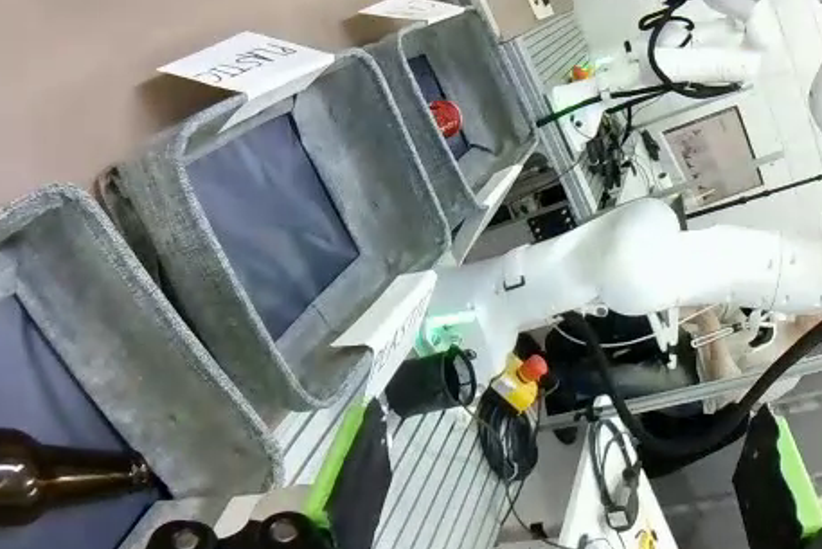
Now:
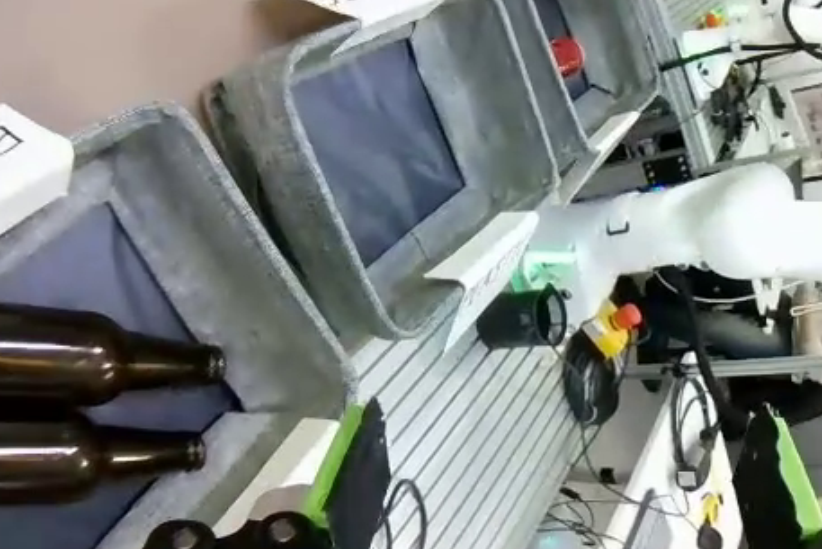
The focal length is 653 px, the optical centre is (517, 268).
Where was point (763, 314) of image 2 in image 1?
[665, 350]
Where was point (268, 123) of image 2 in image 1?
[165, 202]
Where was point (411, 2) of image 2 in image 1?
[291, 74]
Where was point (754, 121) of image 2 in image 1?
[631, 166]
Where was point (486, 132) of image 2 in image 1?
[375, 199]
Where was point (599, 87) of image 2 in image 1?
[479, 146]
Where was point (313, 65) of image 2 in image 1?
[203, 143]
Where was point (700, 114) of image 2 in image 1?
[578, 165]
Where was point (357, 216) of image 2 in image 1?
[257, 294]
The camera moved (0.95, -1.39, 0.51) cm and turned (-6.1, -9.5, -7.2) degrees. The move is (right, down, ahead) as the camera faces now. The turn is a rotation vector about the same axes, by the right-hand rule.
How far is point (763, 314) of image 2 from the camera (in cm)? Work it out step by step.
Match in image 1: (665, 350)
Lens distortion: too large to triangulate
Depth by eye ≈ 208.1 cm
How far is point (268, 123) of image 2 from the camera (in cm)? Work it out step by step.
Match in image 1: (165, 202)
Lens distortion: too large to triangulate
Depth by eye ≈ 39.6 cm
